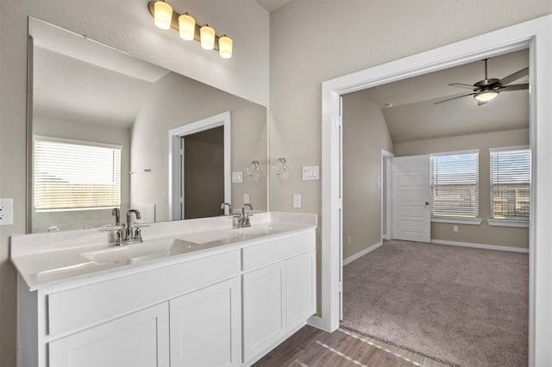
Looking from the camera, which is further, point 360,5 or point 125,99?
point 360,5

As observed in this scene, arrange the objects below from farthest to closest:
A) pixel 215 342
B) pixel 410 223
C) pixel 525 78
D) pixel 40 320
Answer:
pixel 410 223
pixel 525 78
pixel 215 342
pixel 40 320

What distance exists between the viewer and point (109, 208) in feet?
5.23

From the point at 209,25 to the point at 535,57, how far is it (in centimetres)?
209

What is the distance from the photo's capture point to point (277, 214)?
8.46 feet

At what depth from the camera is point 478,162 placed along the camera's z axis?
18.5ft

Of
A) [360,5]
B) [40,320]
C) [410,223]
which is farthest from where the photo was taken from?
[410,223]

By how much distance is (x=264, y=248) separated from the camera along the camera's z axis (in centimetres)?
179

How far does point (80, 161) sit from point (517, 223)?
6.78 meters

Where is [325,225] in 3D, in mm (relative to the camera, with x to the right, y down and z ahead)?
(413, 348, 2242)

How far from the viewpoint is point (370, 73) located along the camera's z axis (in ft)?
6.58

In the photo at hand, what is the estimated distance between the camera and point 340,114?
7.57ft

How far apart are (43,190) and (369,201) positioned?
486 cm

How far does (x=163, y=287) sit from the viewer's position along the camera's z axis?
4.05ft

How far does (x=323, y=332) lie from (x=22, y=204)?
7.11 feet

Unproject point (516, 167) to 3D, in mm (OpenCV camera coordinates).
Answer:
(4657, -309, 5227)

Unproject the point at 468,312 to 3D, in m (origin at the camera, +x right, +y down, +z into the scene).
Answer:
(1.87, 1.25, 2.61)

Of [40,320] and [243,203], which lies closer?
[40,320]

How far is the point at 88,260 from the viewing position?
1199 millimetres

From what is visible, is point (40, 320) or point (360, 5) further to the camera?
point (360, 5)

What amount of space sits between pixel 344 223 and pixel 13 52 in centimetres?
404

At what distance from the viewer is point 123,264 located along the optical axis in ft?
3.69

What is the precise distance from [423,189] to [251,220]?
16.7ft
